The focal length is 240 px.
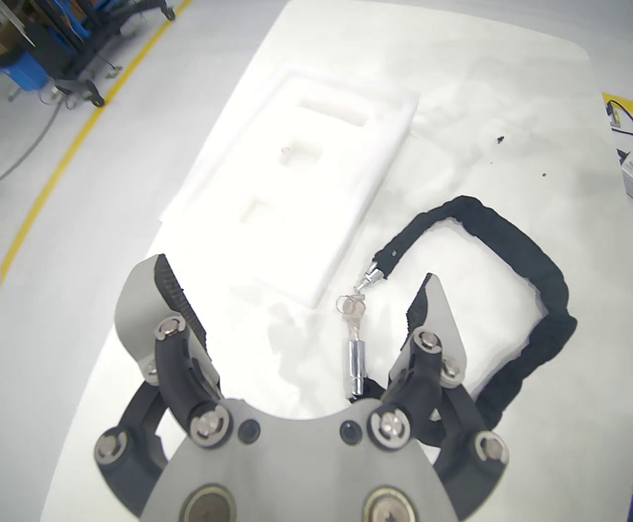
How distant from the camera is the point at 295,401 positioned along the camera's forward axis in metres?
0.234

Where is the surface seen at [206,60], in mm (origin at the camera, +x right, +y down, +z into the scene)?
(-608, -1299, 1424)

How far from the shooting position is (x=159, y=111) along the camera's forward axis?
1323mm

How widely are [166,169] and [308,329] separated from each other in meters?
1.269

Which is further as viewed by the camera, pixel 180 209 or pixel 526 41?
pixel 526 41

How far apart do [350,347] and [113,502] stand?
0.959 ft

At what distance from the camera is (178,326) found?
84mm

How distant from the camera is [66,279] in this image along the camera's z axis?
104.0 cm

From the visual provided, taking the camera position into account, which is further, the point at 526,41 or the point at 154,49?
the point at 154,49

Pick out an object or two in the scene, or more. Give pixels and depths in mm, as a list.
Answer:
- metal pin (373,275): 259 mm
- key (355,313): 257 mm

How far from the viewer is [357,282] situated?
0.877 feet

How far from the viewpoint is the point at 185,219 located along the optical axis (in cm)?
26.7

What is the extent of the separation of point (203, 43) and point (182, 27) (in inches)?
15.11

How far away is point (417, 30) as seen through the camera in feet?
1.310

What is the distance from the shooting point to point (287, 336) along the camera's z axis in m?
0.255

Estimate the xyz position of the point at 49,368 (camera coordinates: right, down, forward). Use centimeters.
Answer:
(-107.5, 43.3, 91.3)

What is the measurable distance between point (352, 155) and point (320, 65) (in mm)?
233

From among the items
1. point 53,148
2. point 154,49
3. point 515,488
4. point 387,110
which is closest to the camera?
point 515,488
